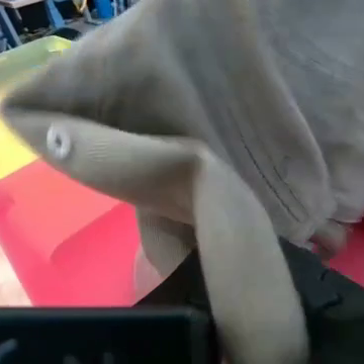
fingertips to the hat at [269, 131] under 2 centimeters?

no

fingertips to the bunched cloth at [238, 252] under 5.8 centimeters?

yes

